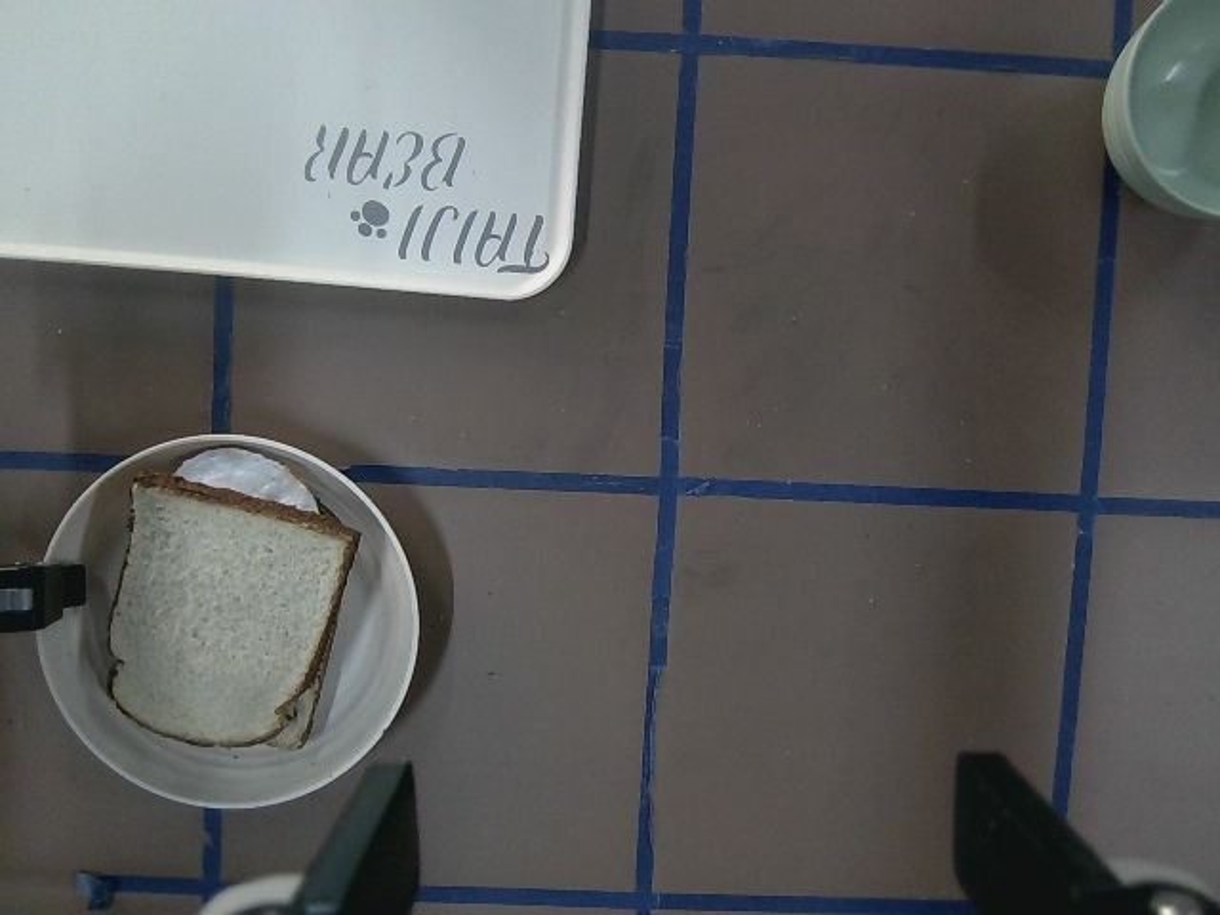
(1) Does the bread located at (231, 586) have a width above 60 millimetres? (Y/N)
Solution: Y
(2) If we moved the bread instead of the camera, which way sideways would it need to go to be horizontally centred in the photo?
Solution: right
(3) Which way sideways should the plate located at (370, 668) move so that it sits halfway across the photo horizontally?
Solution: right
